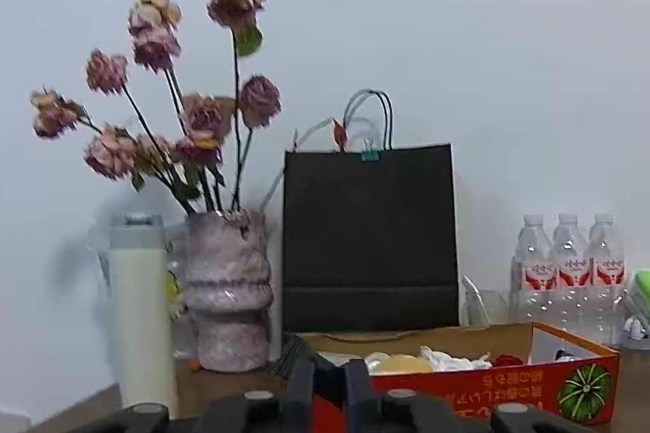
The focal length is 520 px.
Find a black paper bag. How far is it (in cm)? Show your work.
Pixel: (367, 239)
Edge pixels: (282, 243), (455, 236)
Size in pixels = sqrt((455 - 282)**2 + (243 - 236)**2) = 173 px
True size ~ 24.5 cm
Distance from the camera = focal length * true size / size in pixels = 520 * 24.5 / 173 = 73.6 cm
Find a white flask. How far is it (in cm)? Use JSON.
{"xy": [138, 315], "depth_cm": 50.1}
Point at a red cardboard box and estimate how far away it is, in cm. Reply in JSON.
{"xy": [504, 390], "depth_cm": 42.4}
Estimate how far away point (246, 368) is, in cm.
74.7
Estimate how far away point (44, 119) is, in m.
0.648
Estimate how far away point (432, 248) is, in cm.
70.6
